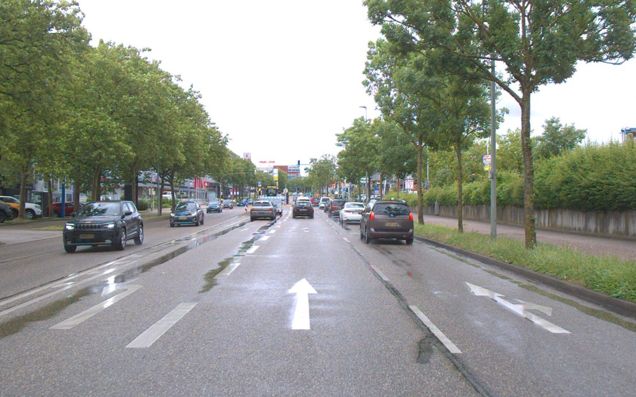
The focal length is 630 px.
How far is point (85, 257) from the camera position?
57.7 ft

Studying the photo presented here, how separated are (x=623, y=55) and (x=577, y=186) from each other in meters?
9.88

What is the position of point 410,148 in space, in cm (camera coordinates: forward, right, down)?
(3894, 576, -295)

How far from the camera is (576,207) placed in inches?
1048

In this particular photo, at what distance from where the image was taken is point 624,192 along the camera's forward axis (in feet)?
71.7

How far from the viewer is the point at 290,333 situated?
290 inches

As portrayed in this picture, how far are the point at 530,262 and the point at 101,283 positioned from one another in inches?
368

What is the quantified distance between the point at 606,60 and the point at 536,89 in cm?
239

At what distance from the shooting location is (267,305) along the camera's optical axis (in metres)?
9.32

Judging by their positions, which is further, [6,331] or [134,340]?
[6,331]

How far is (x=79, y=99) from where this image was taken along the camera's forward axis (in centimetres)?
4010

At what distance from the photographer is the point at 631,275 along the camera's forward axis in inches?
400

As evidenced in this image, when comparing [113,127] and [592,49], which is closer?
[592,49]

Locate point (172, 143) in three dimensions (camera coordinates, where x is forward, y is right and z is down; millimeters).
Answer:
(43906, -10169, -3694)

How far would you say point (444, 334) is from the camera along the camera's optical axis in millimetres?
7323

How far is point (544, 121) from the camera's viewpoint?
3205 cm

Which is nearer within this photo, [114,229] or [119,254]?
[119,254]

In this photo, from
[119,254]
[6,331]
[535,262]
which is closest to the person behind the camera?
[6,331]

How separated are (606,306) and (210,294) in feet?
21.3

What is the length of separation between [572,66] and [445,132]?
6.35 metres

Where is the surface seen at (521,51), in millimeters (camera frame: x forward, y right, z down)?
(16161, 5263, -3628)

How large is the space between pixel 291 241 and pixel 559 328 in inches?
654

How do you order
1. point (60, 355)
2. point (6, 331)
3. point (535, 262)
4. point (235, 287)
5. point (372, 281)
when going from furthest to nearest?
1. point (535, 262)
2. point (372, 281)
3. point (235, 287)
4. point (6, 331)
5. point (60, 355)
